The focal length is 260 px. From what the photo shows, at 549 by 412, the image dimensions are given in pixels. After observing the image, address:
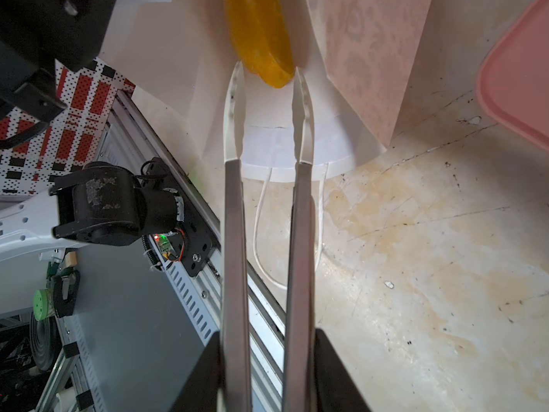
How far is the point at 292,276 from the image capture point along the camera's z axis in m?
0.087

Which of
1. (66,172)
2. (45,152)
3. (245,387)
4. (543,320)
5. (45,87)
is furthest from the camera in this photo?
(66,172)

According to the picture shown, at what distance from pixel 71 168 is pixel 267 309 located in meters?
0.556

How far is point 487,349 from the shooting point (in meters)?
0.202

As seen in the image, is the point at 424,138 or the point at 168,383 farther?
the point at 168,383

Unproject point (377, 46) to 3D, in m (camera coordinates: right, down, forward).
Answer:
(0.052, -0.075, 0.132)

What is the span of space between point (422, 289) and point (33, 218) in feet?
1.298

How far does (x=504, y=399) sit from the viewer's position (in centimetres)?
19.7

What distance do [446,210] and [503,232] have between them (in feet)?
0.124

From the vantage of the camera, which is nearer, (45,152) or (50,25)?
(50,25)

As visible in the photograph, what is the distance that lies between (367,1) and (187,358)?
43.4 centimetres

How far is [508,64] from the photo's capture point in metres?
0.195

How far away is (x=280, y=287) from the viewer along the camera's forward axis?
0.304 metres

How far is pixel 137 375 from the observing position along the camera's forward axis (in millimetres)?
458

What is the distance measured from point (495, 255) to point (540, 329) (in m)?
0.051

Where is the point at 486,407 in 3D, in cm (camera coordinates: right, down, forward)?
(15.7, 13.9, 20.2)

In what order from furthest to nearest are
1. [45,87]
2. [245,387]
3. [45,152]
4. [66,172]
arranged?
[66,172] → [45,152] → [45,87] → [245,387]

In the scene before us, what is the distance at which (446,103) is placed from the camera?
21.9 cm

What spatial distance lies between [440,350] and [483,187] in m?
0.126

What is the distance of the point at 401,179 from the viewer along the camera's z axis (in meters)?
0.236

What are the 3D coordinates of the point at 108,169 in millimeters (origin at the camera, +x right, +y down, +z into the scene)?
(-192, -40, 293)

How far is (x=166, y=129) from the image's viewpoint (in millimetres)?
435

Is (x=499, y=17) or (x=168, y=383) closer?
(x=499, y=17)
